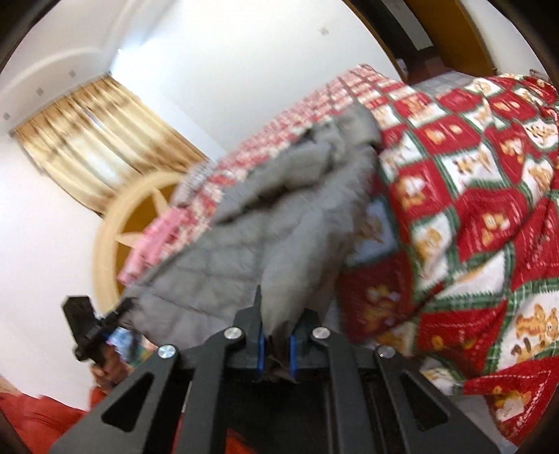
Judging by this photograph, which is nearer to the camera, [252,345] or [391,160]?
[252,345]

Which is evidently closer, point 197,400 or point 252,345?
point 197,400

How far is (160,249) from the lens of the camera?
1154mm

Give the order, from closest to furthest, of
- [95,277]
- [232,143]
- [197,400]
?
1. [197,400]
2. [95,277]
3. [232,143]

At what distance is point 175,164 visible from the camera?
206.6 centimetres

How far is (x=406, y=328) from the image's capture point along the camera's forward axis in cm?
14.2

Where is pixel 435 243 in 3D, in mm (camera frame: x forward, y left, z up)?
(163, -155, -6)

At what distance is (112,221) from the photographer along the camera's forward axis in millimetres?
1449

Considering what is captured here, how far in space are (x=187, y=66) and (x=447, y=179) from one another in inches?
114.67

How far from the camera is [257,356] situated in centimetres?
7.3

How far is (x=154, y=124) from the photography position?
194.1 cm

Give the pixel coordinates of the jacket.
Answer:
[279, 238]

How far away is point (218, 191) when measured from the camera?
104.3 centimetres

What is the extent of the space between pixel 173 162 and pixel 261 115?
1.19m

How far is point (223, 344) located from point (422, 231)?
0.684 feet

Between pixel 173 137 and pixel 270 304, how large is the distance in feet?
8.63

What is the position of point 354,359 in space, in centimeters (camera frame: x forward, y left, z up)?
(6.3, -2.8, -4.3)

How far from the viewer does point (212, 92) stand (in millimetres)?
2129

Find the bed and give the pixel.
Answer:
(489, 209)
